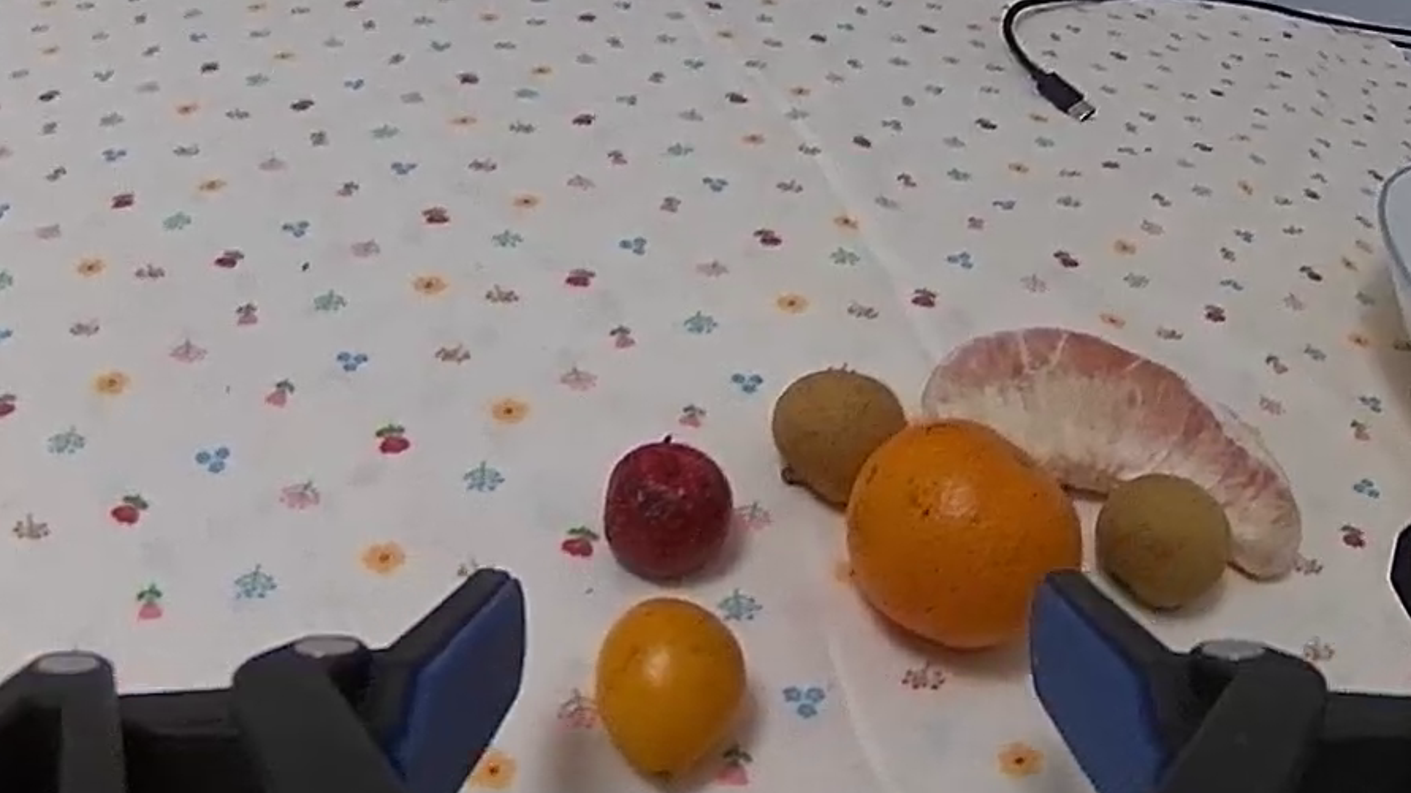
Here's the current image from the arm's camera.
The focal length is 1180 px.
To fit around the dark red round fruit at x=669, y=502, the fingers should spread 2.3 centimeters.
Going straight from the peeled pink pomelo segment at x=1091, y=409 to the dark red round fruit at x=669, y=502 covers 10.0 centimeters.
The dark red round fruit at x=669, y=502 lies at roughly 20.8 centimeters from the camera.
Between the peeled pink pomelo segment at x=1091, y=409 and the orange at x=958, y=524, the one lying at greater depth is the peeled pink pomelo segment.
